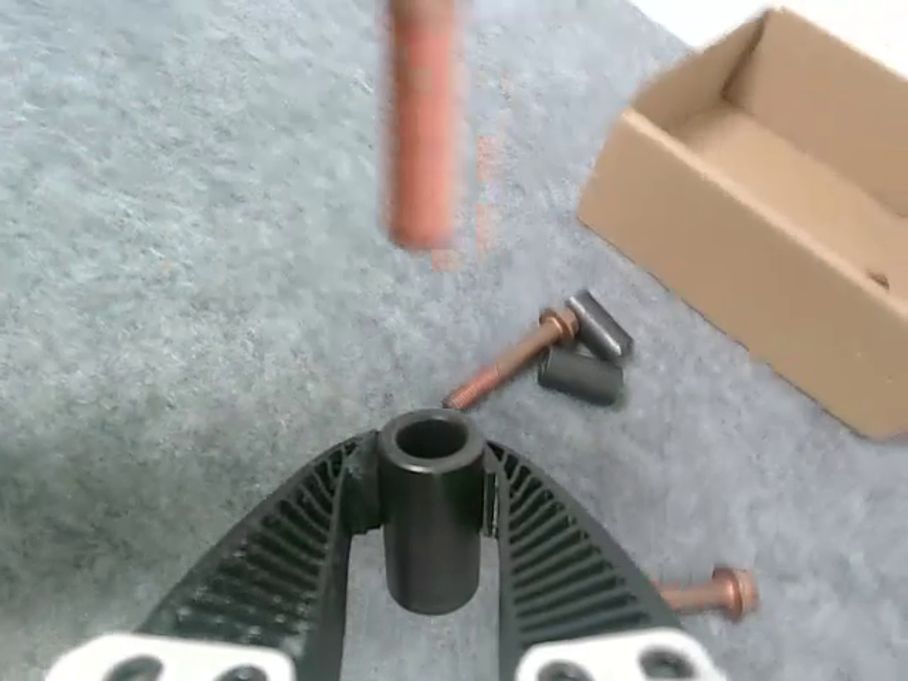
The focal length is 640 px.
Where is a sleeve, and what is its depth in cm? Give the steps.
Position in the image: (429, 545)
Edge pixels: (432, 410), (432, 615)
Apparent size = 615 - 410 = 205 px
Real size ≈ 4.2 cm
Distance = focal length × real size / apparent size = 640 × 4.2 / 205 = 13.1 cm
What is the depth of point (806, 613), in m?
0.258
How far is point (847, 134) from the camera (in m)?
0.414
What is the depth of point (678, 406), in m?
0.300
